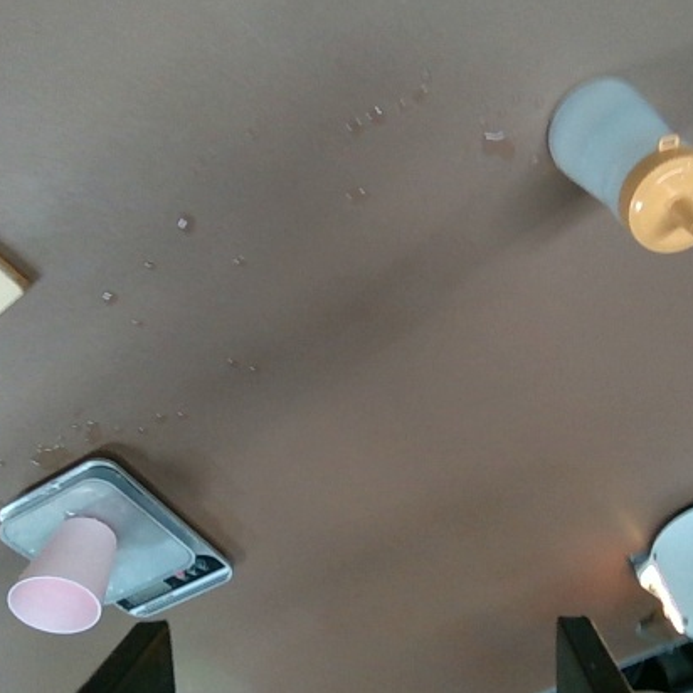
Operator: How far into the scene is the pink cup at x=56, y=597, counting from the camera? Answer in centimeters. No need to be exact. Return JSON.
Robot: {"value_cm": 58}
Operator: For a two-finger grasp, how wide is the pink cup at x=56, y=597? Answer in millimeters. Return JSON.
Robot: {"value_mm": 70}
